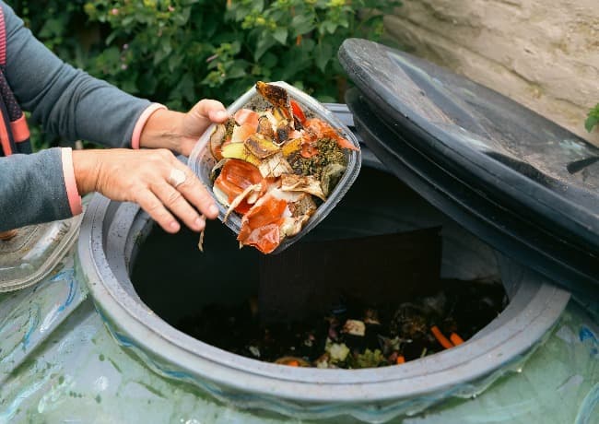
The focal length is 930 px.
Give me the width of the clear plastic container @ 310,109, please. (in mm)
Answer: 202 millimeters
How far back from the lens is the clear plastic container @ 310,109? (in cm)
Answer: 112.7 centimeters
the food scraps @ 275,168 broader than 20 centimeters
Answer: No
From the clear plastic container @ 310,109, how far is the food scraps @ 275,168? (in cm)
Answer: 11.5 centimeters
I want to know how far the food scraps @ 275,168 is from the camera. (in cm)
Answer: 104.9 centimeters
